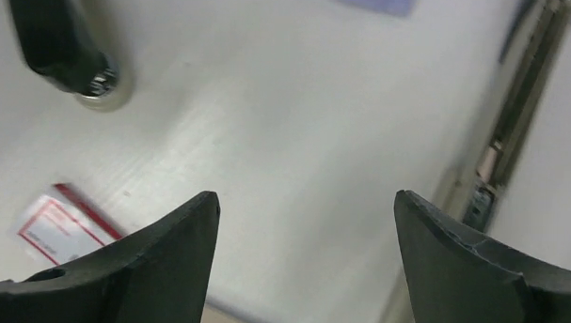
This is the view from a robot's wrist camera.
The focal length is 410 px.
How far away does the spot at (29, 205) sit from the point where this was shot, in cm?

25.1 cm

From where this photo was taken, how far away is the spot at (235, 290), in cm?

24.8 cm

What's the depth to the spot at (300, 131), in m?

0.249 m

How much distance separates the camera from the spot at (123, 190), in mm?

250 mm

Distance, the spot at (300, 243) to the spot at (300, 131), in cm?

6.8 cm

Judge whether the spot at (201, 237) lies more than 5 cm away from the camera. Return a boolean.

true

